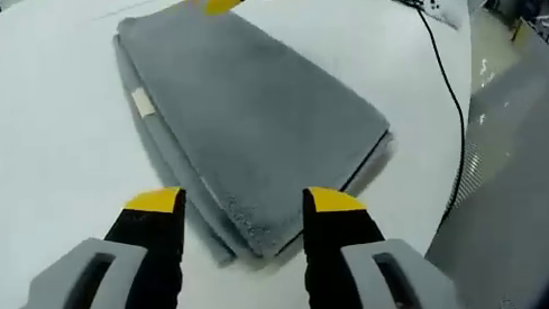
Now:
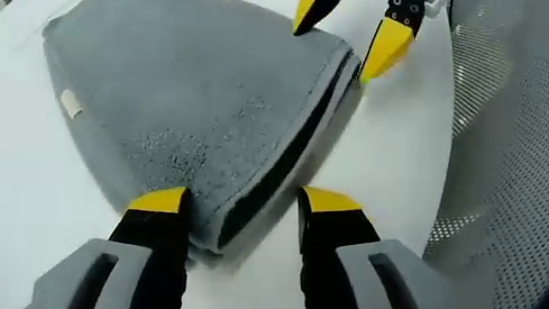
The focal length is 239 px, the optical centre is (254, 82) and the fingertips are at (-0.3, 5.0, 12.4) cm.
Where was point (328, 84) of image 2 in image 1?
[367, 154]
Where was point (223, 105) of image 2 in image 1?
[288, 144]
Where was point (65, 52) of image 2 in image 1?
[140, 53]
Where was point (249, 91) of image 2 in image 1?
[305, 142]
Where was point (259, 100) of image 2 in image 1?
[312, 151]
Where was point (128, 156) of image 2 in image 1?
[191, 167]
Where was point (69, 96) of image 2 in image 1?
[142, 95]
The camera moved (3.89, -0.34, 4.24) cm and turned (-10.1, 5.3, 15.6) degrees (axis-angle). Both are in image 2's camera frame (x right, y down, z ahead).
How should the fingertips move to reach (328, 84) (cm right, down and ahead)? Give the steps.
Match in image 1: (367, 154)
Lens distortion: too large to triangulate
Estimated depth ≈ 15.2 cm
Right of the camera ≈ 4.9 cm
Down from the camera ≈ 0.2 cm
Offset = (right, down, depth) − fingertips = (4.9, 0.2, 15.2) − (-0.3, 5.0, 12.4) = (5.2, -4.8, 2.8) cm
Is that point where the fingertips would close? no
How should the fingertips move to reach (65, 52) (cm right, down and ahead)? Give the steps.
Match in image 1: (140, 53)
Lens distortion: too large to triangulate
Estimated depth ≈ 21.2 cm
Right of the camera ≈ -21.9 cm
Down from the camera ≈ -3.5 cm
Offset = (right, down, depth) − fingertips = (-21.9, -3.5, 21.2) − (-0.3, 5.0, 12.4) = (-21.6, -8.5, 8.8) cm
Is that point where the fingertips would close? no
